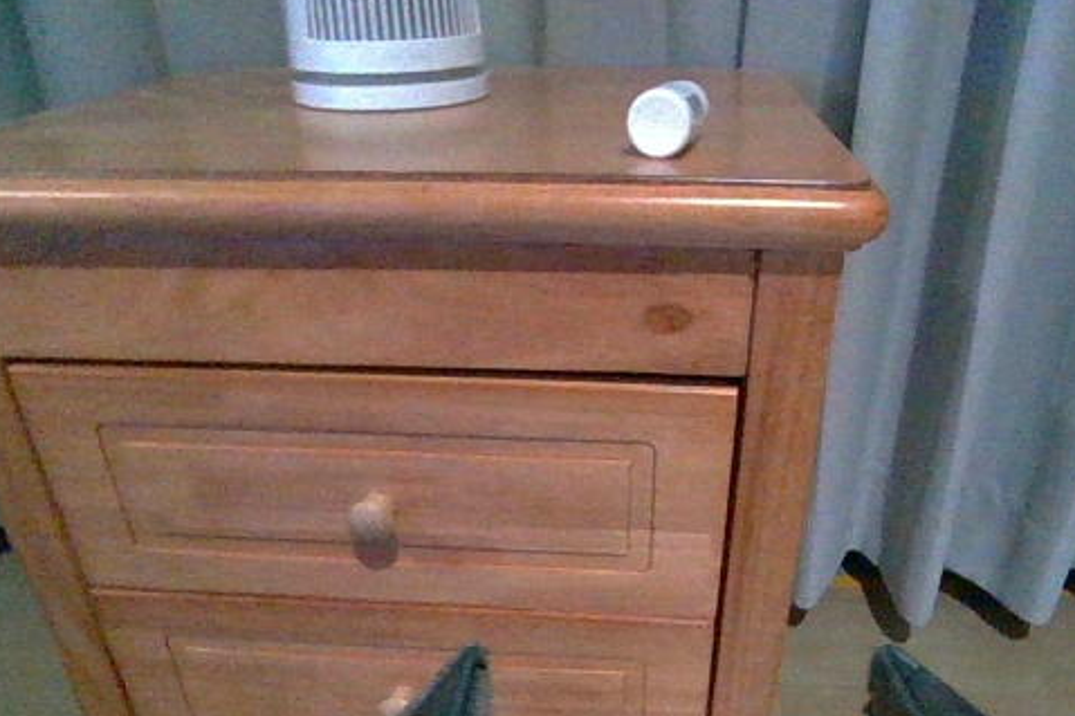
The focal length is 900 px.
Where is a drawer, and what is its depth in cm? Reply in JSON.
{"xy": [380, 492], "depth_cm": 49.0}
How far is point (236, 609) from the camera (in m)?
0.55
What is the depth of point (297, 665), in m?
0.56
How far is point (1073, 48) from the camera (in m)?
0.64
